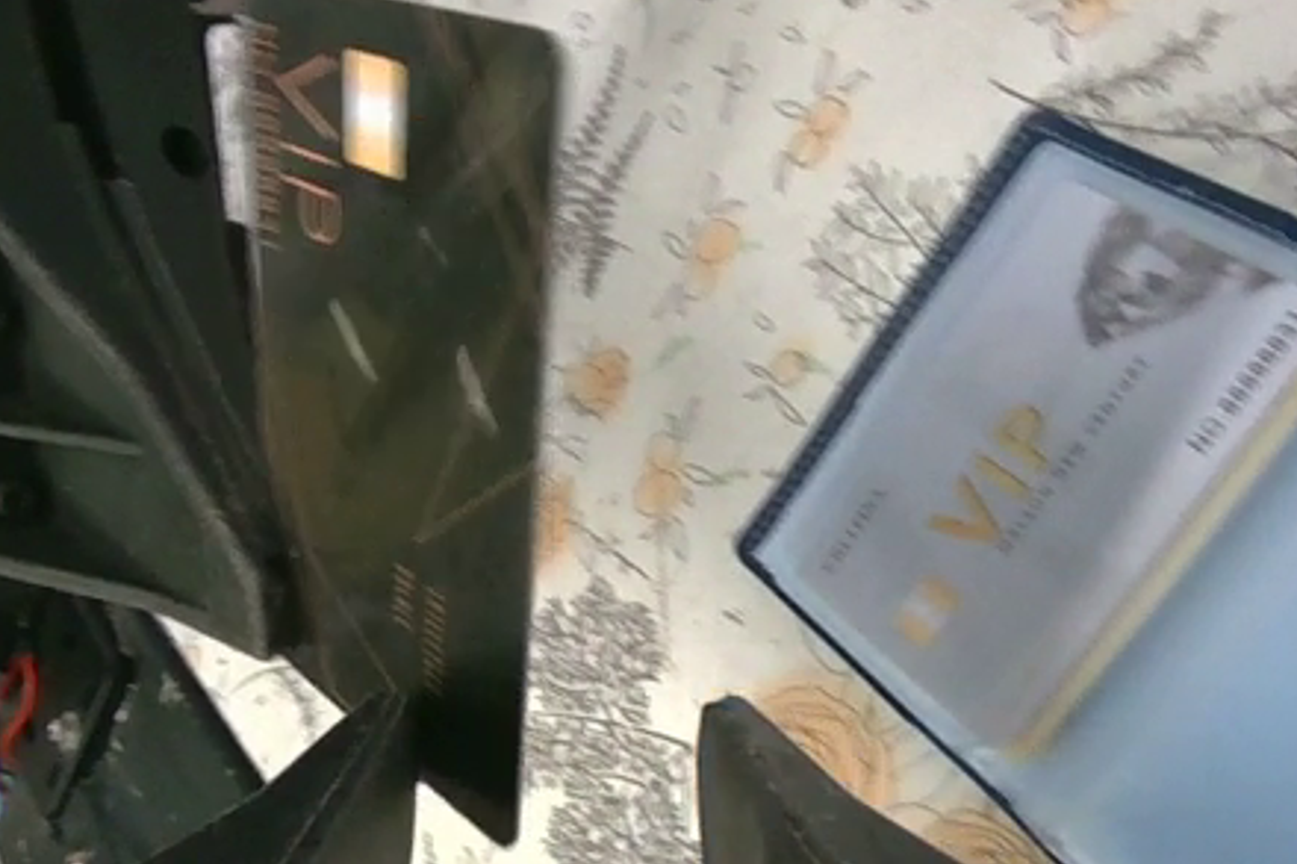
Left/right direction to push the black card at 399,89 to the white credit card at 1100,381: right.
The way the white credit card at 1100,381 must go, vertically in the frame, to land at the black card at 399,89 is up.
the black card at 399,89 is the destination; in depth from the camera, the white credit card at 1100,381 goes closer
